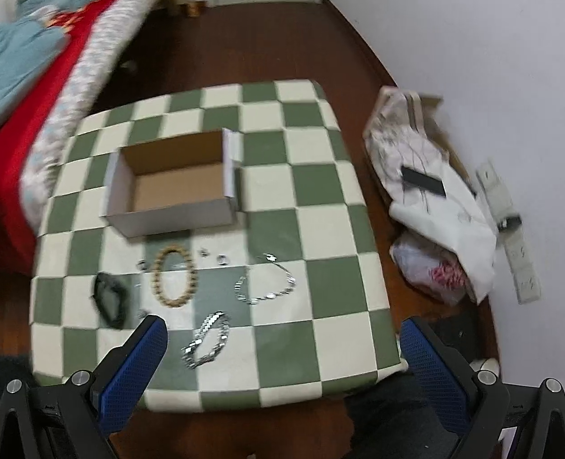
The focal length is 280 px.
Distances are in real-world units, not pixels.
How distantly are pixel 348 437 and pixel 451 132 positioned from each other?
3.406 ft

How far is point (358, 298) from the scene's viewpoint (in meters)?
0.345

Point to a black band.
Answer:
(109,293)

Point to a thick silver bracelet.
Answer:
(207, 340)

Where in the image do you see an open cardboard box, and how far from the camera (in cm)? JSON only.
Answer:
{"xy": [178, 184], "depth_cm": 40.5}

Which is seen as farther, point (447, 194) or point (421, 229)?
point (447, 194)

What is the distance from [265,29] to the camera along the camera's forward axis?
144.6cm

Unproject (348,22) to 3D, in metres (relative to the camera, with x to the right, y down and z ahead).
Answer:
(0.433, -1.376, 1.432)

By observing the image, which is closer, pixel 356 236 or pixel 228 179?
pixel 228 179

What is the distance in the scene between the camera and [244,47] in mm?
1323

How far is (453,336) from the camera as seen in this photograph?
0.702 metres

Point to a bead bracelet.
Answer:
(174, 277)

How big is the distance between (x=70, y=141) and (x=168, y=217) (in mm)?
377

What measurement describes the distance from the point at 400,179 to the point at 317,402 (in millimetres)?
664

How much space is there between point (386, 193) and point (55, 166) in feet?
2.870

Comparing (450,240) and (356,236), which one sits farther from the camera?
(450,240)

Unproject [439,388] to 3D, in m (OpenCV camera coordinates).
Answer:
(0.053, 0.053, 0.071)

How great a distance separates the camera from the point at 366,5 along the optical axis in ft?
3.716

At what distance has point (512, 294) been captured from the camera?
593 millimetres

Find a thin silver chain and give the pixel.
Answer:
(266, 286)

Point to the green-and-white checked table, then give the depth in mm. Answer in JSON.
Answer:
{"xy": [299, 220], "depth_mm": 389}

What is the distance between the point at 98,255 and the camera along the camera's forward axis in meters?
0.352

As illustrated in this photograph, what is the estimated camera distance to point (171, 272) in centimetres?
34.9
